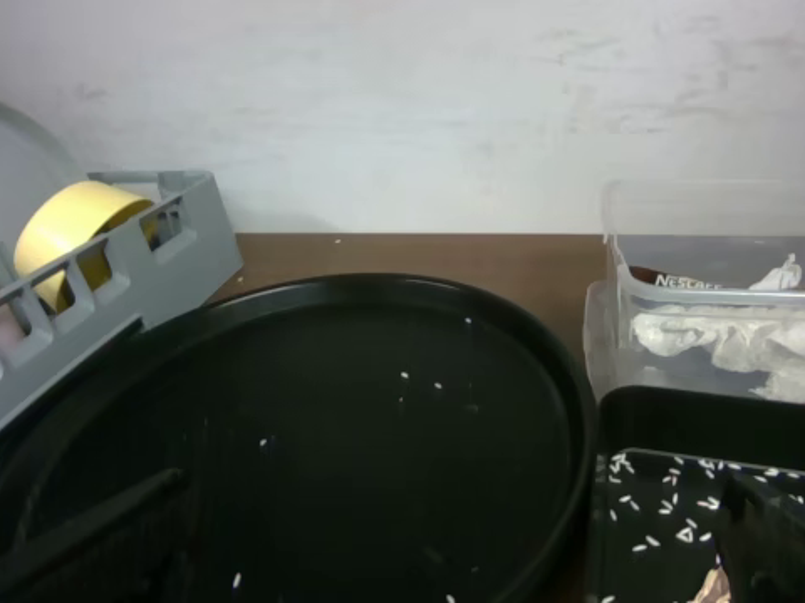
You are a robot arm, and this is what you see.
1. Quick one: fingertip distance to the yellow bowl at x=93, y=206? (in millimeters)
448 mm
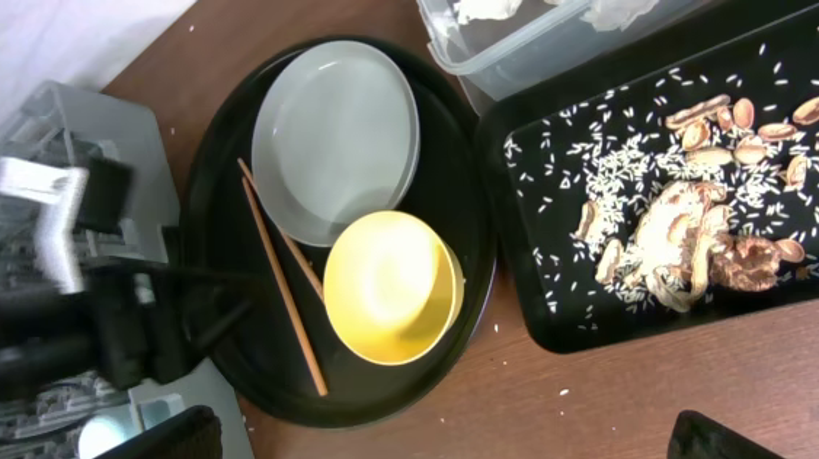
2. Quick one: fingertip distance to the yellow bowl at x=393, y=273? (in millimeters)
322 mm
